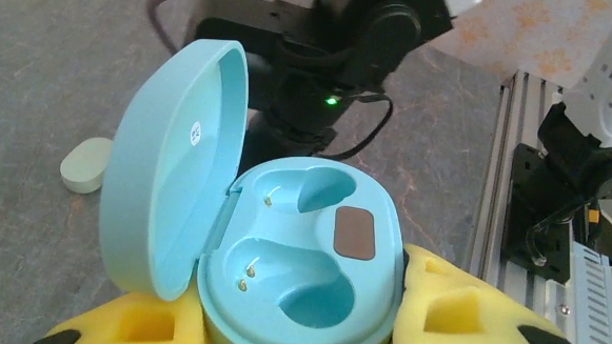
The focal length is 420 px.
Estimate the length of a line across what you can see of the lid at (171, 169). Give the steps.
True size ≈ 4.6 cm
Endpoints: (139, 290), (207, 40)
Size in pixels = sqrt((207 - 139)^2 + (290 - 40)^2) = 259 px
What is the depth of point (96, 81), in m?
0.511
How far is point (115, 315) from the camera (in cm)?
6.7
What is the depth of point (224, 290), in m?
0.071
